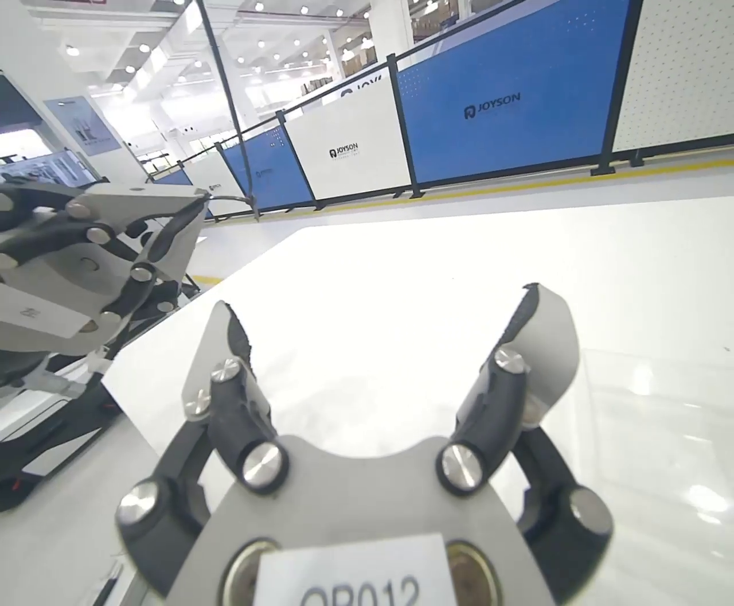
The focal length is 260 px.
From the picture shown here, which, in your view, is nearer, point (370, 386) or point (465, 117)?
point (370, 386)

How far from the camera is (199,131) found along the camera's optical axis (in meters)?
4.406

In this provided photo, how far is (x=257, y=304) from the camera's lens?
0.468 meters

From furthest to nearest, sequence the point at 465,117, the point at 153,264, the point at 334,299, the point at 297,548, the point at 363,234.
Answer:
1. the point at 465,117
2. the point at 363,234
3. the point at 334,299
4. the point at 153,264
5. the point at 297,548

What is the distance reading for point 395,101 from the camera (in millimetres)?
1790

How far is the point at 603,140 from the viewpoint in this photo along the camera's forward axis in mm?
1361

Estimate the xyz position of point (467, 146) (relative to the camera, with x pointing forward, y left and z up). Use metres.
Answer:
(1.720, -0.551, 0.932)

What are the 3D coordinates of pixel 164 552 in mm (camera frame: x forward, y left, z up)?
(51, 45, -54)

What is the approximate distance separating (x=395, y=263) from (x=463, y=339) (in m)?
0.205

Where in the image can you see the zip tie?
(227, 98)

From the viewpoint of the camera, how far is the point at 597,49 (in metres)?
1.178

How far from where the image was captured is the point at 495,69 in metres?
1.408

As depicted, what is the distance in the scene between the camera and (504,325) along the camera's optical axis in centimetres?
29.4

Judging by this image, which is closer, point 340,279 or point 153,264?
point 153,264

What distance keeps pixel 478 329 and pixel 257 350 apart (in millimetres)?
309

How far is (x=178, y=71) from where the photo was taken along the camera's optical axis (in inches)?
158.77

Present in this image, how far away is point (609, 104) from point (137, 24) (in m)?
5.596

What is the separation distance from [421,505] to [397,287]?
35.3cm
